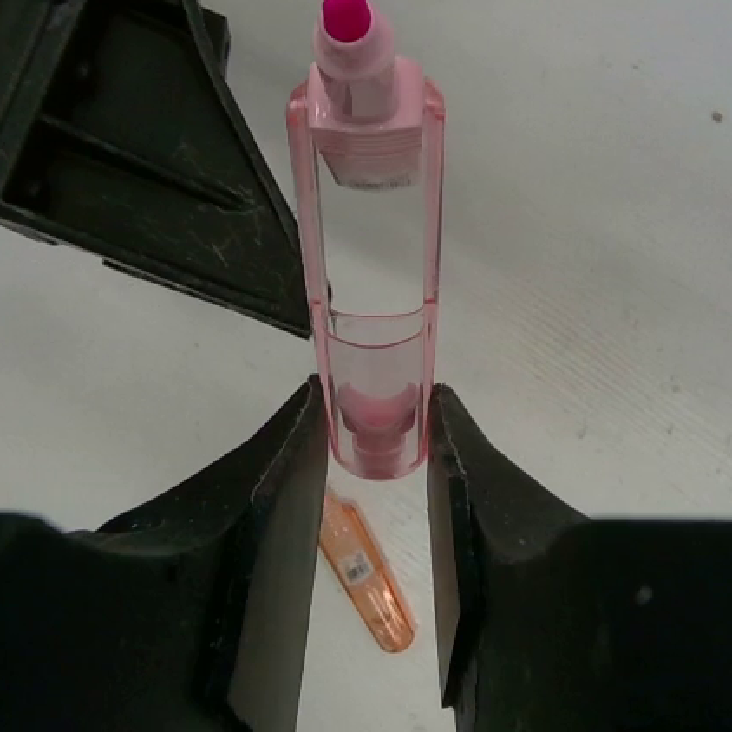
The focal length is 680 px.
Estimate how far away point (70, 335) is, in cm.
43.6
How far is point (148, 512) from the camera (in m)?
0.08
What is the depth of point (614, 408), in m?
0.38
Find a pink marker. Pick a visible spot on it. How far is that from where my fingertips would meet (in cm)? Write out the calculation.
Where the fingertips would meet: pixel (379, 401), depth ≈ 14.9 cm
Pink marker: pixel (366, 115), depth ≈ 10.9 cm
Ahead = object depth − fingertip depth = 10.9 − 14.9 = -4.0 cm
Right of the fingertips ≈ 0.0 cm
Down from the fingertips ≈ -5.0 cm
Straight-line distance = √(ahead² + right² + down²) = √((-4.0)² + 0.0² + (-5.0)²) = 6.4 cm
